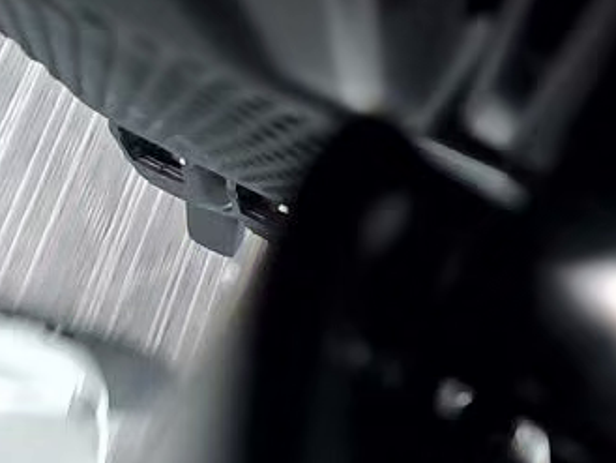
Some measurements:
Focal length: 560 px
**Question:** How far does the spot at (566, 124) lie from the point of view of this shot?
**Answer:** approximately 6.0 cm

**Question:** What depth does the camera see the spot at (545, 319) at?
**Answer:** approximately 7.0 cm

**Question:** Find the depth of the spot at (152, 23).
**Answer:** approximately 5.5 cm

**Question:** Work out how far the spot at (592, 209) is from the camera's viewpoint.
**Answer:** approximately 6.4 cm

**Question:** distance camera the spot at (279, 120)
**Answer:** approximately 6.3 cm

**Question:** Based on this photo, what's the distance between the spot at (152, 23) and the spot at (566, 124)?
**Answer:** approximately 4.2 cm

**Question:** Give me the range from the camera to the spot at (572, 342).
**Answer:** approximately 7.0 cm

